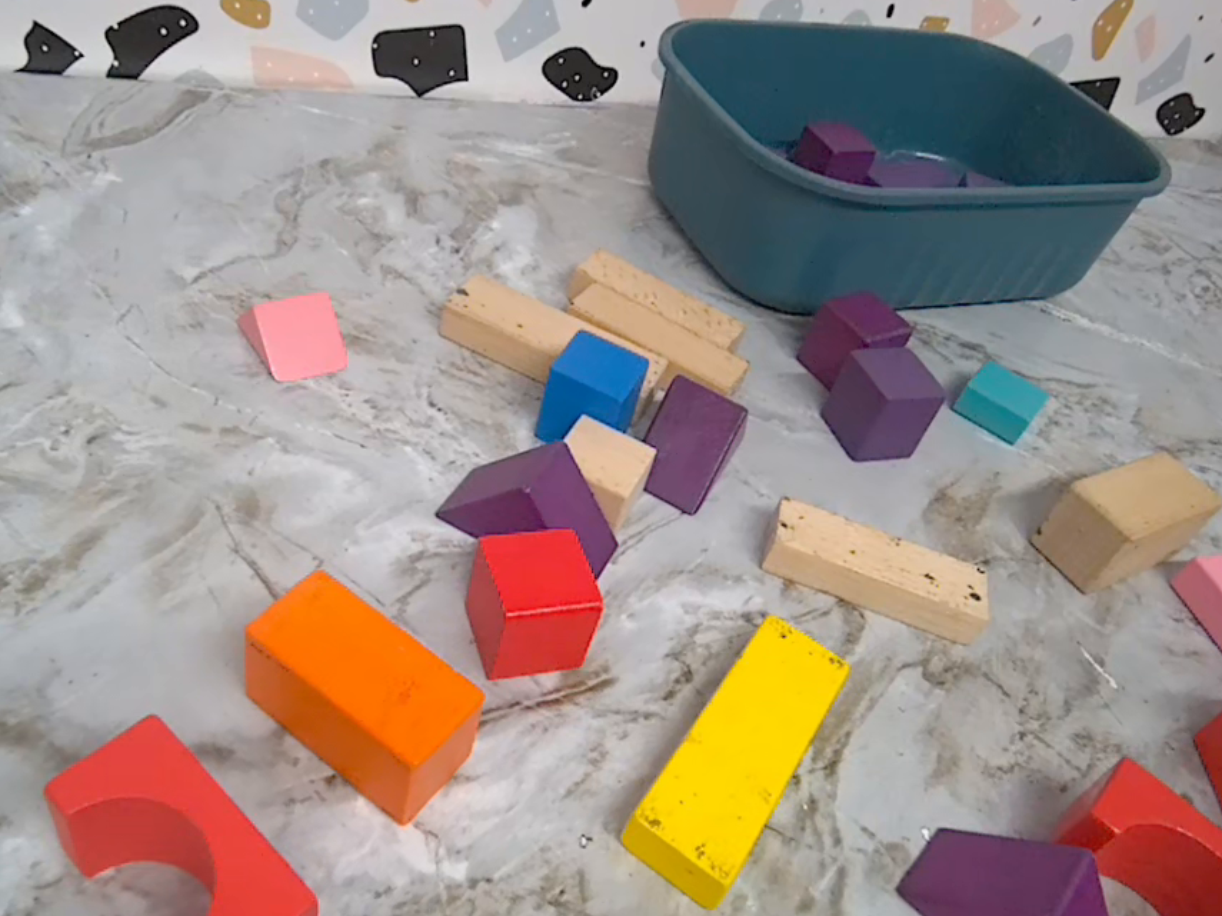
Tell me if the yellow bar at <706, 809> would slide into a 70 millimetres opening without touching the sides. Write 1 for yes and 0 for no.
1
